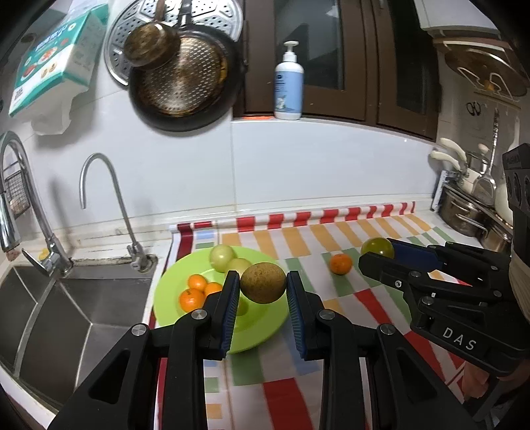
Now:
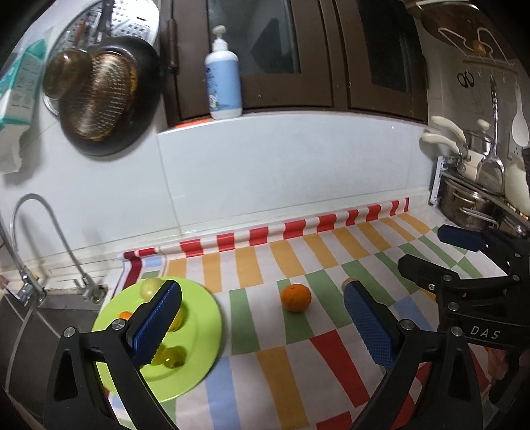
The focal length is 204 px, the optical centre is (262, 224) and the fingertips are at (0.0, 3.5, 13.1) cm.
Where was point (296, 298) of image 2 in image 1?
[343, 263]
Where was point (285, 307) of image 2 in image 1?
[333, 271]
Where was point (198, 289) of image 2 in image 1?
[262, 256]
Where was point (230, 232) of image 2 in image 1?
[280, 213]
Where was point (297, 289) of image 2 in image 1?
[343, 257]
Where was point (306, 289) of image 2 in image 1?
[349, 258]
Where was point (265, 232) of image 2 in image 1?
[308, 215]
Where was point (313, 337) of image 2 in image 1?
[355, 292]
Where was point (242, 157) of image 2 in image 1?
[297, 153]
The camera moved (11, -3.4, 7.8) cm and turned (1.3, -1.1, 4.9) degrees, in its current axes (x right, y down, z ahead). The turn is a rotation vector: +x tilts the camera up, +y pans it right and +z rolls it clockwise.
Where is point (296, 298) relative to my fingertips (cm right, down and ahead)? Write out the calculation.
Same point in image 1: (343, 263)
Lens distortion: too large to triangulate
Depth by eye ≈ 25.1 cm
Right of the camera ≈ 4.4 cm
Down from the camera ≈ 9.6 cm
From the fingertips = (right, down, depth) - fingertips = (4.4, 9.6, 25.1) - (0.0, 3.5, 13.1) = (4.4, 6.1, 12.0) cm
Would the fingertips close on that exact spot? no
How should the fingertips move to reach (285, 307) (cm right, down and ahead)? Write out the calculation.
Same point in image 1: (333, 271)
Lens distortion: too large to triangulate
Depth by eye ≈ 25.8 cm
Right of the camera ≈ 3.0 cm
Down from the camera ≈ 11.1 cm
From the fingertips = (right, down, depth) - fingertips = (3.0, 11.1, 25.8) - (0.0, 3.5, 13.1) = (3.0, 7.6, 12.7) cm
Would the fingertips close on that exact spot? no
